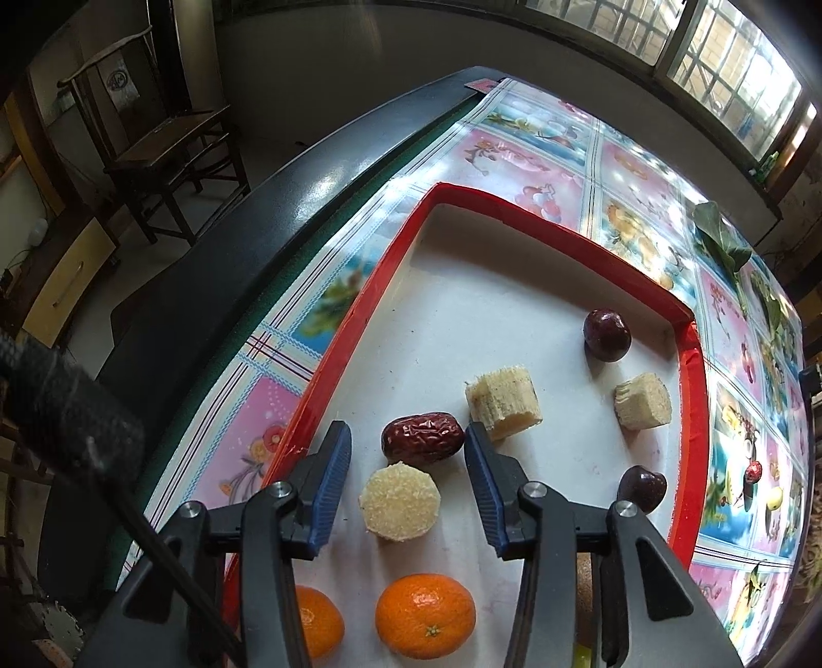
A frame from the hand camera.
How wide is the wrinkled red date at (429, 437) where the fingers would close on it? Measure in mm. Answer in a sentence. The wrinkled red date at (429, 437) has a width of 20 mm.
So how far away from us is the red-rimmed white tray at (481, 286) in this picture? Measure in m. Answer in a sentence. From the viewpoint of this photo, the red-rimmed white tray at (481, 286) is 0.168 m away.
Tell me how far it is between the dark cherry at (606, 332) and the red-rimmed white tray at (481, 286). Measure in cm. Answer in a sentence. The real-world distance between the dark cherry at (606, 332) and the red-rimmed white tray at (481, 286) is approximately 7.4 cm.
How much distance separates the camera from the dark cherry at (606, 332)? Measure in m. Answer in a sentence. The dark cherry at (606, 332) is at a depth of 0.143 m.
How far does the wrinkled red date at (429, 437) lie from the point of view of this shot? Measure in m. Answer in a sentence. In this image, the depth of the wrinkled red date at (429, 437) is roughly 0.114 m.
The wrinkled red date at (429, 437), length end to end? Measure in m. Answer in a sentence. End to end, the wrinkled red date at (429, 437) spans about 0.031 m.
